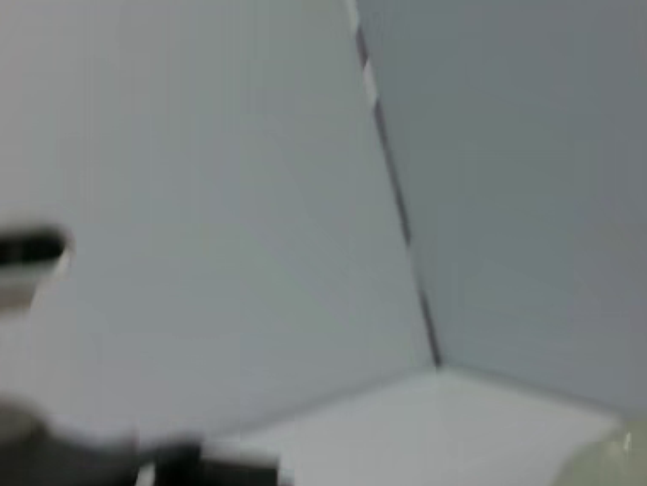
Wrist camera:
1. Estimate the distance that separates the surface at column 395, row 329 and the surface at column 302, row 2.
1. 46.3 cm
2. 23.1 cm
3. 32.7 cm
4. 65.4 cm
3.
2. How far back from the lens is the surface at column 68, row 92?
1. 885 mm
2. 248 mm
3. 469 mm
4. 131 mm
1.
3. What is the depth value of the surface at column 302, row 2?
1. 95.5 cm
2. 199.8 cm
1.
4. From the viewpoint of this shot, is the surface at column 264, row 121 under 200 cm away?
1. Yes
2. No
1.
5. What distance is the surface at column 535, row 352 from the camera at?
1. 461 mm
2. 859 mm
2.
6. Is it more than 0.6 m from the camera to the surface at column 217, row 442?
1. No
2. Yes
2.
